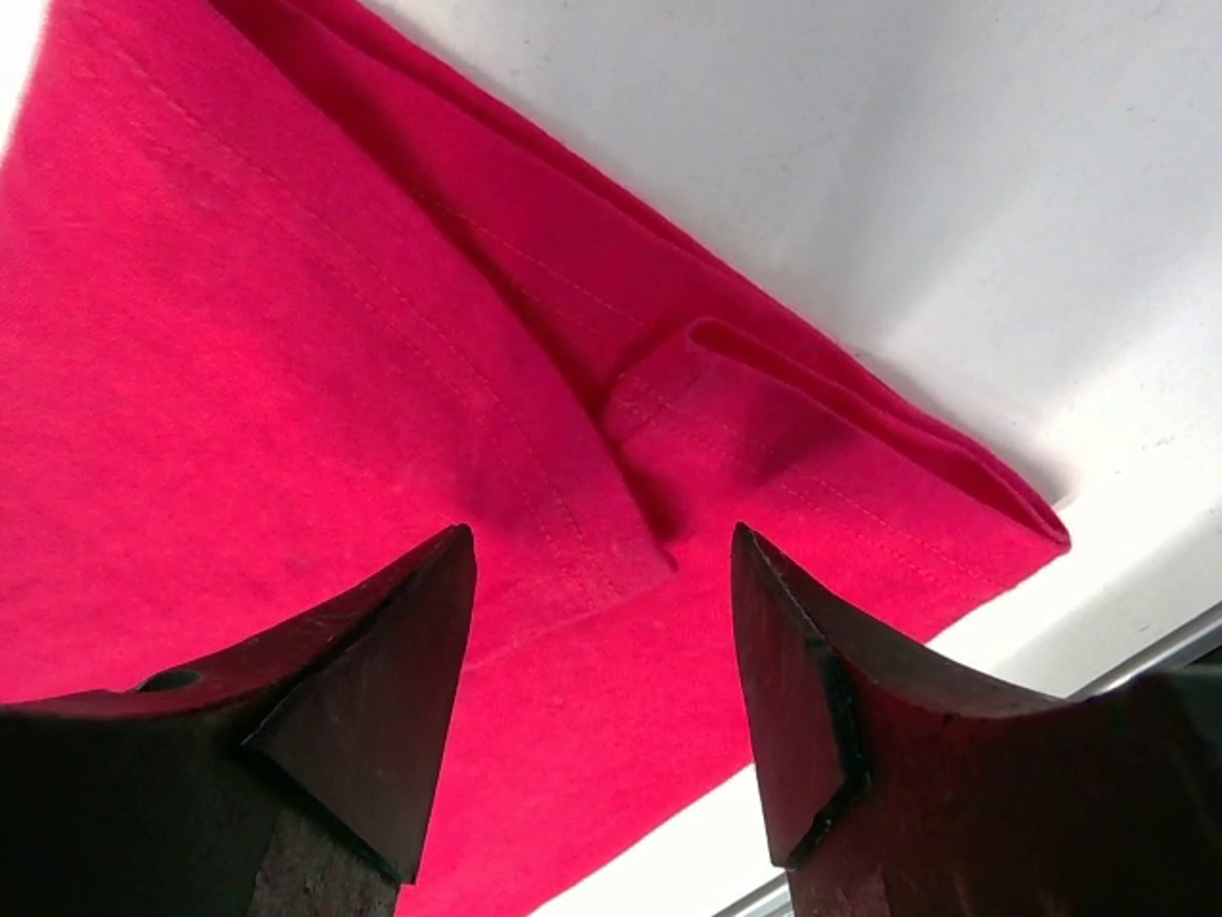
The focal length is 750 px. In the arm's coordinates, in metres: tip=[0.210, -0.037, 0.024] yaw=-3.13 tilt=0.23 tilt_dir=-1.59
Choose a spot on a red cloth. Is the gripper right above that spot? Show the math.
Red cloth: at (329, 316)
Going straight down, the gripper lands at: (600, 524)
Error right in the picture ≈ -0.046 m
Error up in the picture ≈ 0.045 m
Picture right, in the arm's axes = (cos(yaw), sin(yaw)) = (cos(-3.13), sin(-3.13)) = (-1.000, -0.012)
Picture up, in the arm's axes = (-sin(yaw), cos(yaw)) = (0.012, -1.000)
Move = error right · picture right + error up · picture up = -0.046 · (-1.000, -0.012) + 0.045 · (0.012, -1.000) = (0.047, -0.044) m
Goal = tip + move = (0.210, -0.037) + (0.047, -0.044) = (0.257, -0.081) m
Distance to move = √(0.047² + (-0.044)²) = 0.064 m
Lined up (within 0.02 m)? 0.064 ≥ 0.02, so no
